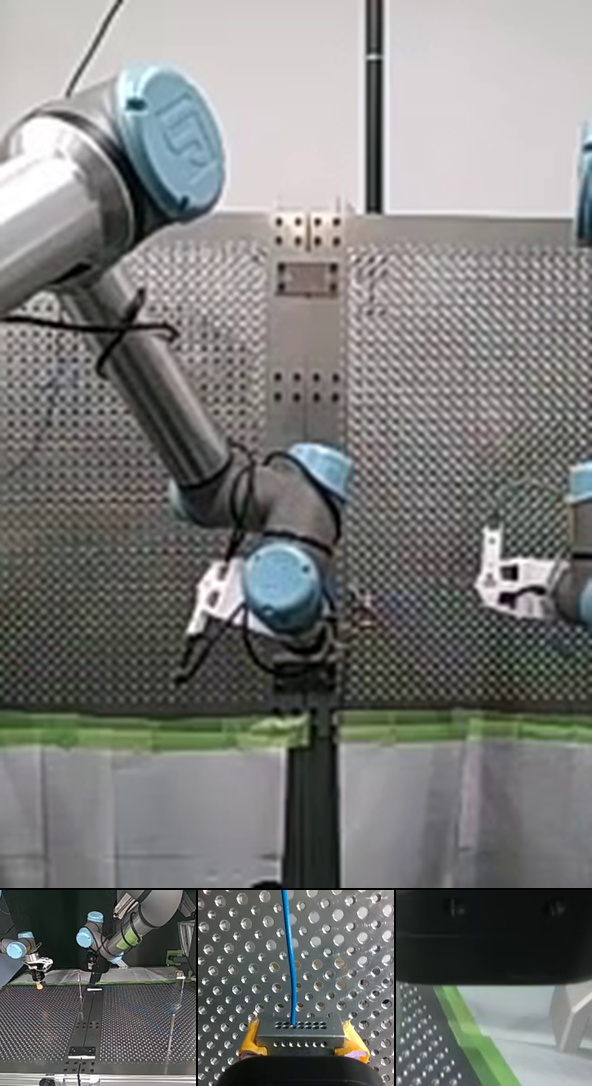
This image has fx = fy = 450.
Question: Which of these is closer to the viewer: the spot at [506, 1031] or the spot at [436, 1065]? Use a full sentence.
Answer: From the camera's viewpoint, the closer of the spot at [506, 1031] and the spot at [436, 1065] is the spot at [436, 1065].

Question: Is the spot at [466, 988] more distant from the camera than 110 cm? Return a boolean.
Answer: false

Question: Range to the spot at [430, 1053]? Use a full sentence.
Answer: The spot at [430, 1053] has a depth from the camera of 46.2 cm.

Question: Could you work out the distance between the spot at [512, 1064] and the spot at [508, 1042]? Use a full sentence.
Answer: Going straight from the spot at [512, 1064] to the spot at [508, 1042] covers 4.7 cm.

